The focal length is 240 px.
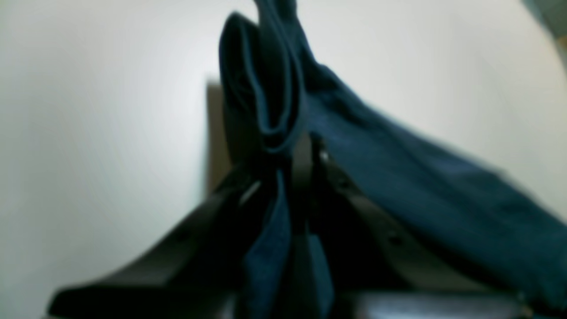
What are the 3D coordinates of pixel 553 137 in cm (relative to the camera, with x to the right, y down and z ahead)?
(34.6, -3.3, 30.7)

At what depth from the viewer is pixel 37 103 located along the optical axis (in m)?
0.09

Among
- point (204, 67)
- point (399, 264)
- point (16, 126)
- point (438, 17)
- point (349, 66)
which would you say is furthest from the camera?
point (438, 17)

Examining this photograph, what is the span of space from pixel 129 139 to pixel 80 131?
17 mm

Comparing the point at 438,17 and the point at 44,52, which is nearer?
the point at 44,52

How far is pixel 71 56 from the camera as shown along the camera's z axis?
0.339 feet

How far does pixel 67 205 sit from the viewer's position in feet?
0.29

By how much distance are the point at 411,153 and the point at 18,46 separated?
0.21 m

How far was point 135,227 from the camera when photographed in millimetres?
96

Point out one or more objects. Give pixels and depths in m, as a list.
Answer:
- t-shirt (399, 177): 0.155 m

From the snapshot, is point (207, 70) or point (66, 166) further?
point (207, 70)

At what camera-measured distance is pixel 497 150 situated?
23.4cm

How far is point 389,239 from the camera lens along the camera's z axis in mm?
64

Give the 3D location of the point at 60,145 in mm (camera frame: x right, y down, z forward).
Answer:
(-89, -6, 93)

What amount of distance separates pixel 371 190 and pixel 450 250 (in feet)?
0.22

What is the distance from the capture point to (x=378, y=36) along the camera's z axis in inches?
8.06

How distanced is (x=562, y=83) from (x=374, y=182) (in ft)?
1.69

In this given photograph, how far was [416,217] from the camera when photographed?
0.15 m
